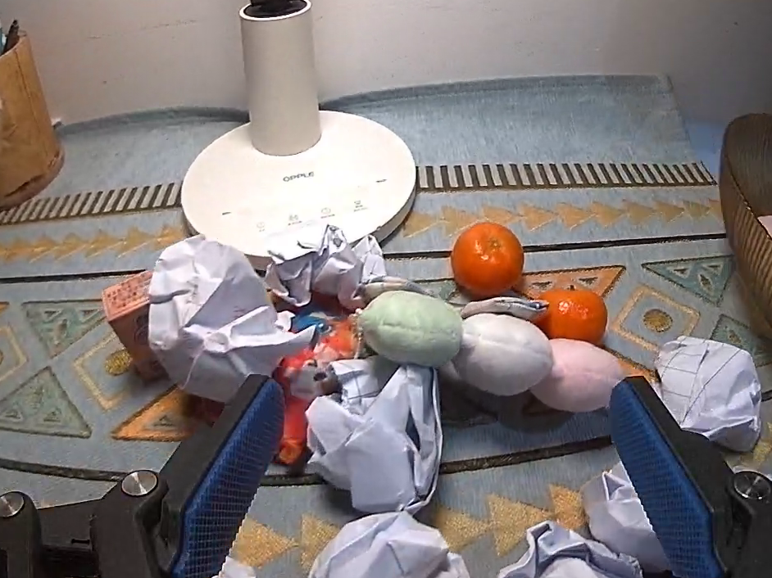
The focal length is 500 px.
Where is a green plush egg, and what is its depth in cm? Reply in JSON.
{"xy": [411, 327], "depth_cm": 18.3}
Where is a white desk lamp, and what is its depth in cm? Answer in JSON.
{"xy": [292, 185], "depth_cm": 31.2}
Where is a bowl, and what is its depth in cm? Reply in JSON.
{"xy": [756, 277], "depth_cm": 23.9}
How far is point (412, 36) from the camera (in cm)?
37.3
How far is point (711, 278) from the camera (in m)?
0.304
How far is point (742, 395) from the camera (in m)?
0.207
